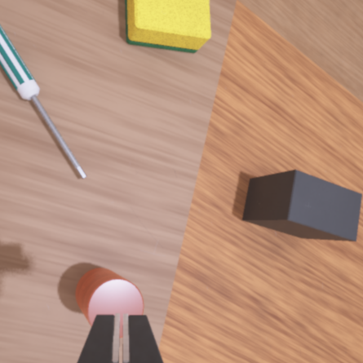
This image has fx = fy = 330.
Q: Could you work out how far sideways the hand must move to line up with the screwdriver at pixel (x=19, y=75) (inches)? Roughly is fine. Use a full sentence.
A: Compared with the fingertips, the screwdriver at pixel (x=19, y=75) sits off to the side by 3 in left.
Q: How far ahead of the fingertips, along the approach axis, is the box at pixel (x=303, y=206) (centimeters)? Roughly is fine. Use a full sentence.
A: The along-axis distance from the fingertips to the box at pixel (x=303, y=206) works out to 15 cm.
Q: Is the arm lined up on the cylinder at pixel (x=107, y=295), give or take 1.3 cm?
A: no
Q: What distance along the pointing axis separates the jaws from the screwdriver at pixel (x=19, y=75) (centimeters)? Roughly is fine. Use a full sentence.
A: The along-axis distance from the fingertips to the screwdriver at pixel (x=19, y=75) works out to 15 cm.
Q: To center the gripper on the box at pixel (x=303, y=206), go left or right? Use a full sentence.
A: The box at pixel (x=303, y=206) is positioned to the gripper's right.
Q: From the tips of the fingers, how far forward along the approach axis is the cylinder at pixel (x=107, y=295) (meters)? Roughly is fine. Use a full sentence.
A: Ignoring sideways offset, the cylinder at pixel (x=107, y=295) is ahead of the fingertips along the tool axis by 0.10 m.
